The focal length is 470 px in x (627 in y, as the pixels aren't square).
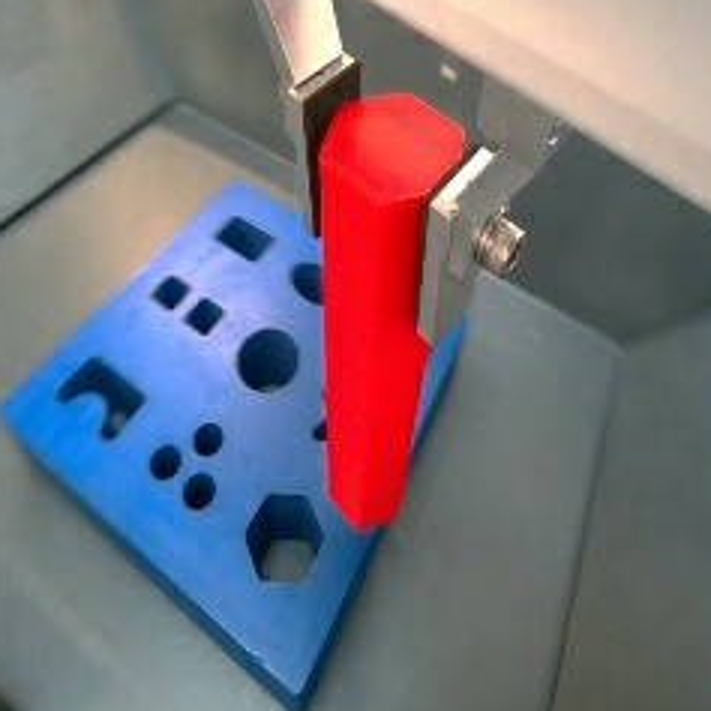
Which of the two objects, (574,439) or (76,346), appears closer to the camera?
(76,346)

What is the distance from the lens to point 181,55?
1.760 ft

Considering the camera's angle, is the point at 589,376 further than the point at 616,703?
Yes

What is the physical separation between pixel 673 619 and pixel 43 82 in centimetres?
62.4

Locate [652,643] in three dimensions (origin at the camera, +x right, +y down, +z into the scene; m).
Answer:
(0.162, 0.118, 0.253)

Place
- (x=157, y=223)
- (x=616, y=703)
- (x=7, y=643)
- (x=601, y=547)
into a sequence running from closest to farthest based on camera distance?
1. (x=616, y=703)
2. (x=7, y=643)
3. (x=601, y=547)
4. (x=157, y=223)

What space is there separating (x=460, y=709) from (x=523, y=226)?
0.994ft

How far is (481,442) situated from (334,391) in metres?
0.226

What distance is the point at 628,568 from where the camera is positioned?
28.8 cm

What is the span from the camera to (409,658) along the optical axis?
0.283 m

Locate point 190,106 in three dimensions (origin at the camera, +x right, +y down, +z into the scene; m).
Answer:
(-0.200, -0.227, 0.566)

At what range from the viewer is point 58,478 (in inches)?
10.93

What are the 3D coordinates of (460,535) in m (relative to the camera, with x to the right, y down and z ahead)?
(0.073, 0.094, 0.324)

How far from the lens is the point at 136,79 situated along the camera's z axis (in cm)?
53.6

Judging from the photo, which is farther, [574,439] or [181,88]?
[181,88]

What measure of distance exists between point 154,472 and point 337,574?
0.122 metres

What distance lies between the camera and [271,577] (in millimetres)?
300

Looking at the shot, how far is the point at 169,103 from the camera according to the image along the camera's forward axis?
564 mm

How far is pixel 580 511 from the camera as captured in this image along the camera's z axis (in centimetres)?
34.1

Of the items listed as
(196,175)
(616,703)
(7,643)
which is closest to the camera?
(616,703)

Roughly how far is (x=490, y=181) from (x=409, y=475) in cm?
25.3

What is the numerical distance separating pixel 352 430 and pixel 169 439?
0.165 metres

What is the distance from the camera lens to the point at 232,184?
16.36 inches
